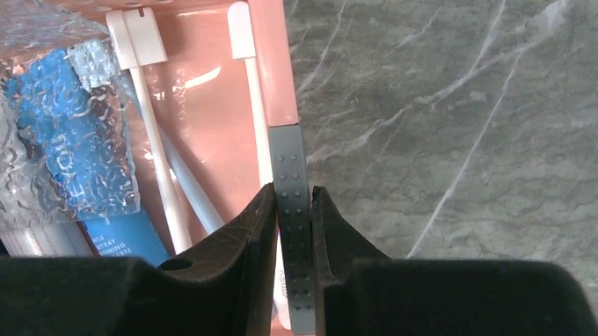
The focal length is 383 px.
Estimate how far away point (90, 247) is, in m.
0.21
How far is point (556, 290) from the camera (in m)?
0.03
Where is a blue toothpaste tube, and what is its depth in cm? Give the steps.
Position in the image: (120, 234)
Edge pixels: (58, 186), (113, 153)
Apparent span = √((113 - 58)² + (186 - 153)²) = 64 px
Real span ≈ 3.2 cm
Depth = focal length · real span / apparent span = 383 · 3.2 / 64 = 19.2 cm
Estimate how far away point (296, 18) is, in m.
0.20
